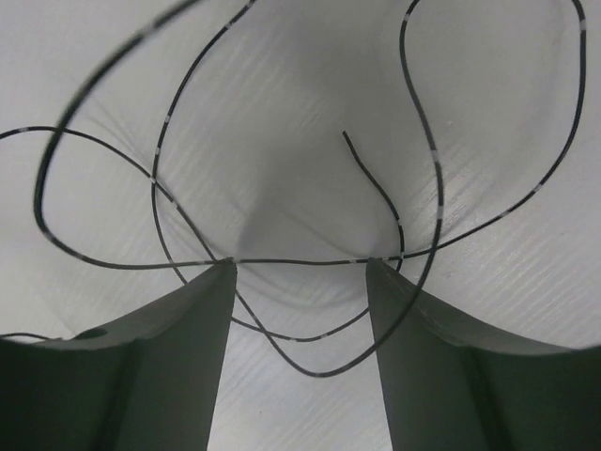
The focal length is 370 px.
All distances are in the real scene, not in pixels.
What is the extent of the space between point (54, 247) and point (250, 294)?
9.4 centimetres

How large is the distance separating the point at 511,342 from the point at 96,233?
6.42 inches

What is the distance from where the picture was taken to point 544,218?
0.139m

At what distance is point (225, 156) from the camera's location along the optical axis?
145 mm

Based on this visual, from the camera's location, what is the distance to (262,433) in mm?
191

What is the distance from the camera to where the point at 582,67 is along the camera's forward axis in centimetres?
12.2

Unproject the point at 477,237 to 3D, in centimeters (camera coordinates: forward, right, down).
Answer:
(14.4, 6.9, 0.4)

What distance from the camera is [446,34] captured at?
0.123 m

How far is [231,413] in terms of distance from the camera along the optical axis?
0.621 ft

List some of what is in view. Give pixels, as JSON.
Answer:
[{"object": "black cable", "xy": [283, 262]}]

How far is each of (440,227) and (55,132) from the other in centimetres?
16.1

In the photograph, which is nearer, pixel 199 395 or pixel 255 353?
pixel 199 395

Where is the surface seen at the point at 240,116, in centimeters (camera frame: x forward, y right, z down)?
(14.0, -2.3, -4.2)

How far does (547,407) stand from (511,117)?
0.113 meters

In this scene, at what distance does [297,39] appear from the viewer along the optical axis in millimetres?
129

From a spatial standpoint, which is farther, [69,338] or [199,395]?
[69,338]

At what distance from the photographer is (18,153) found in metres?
0.154

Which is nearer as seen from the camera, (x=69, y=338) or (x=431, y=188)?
(x=431, y=188)
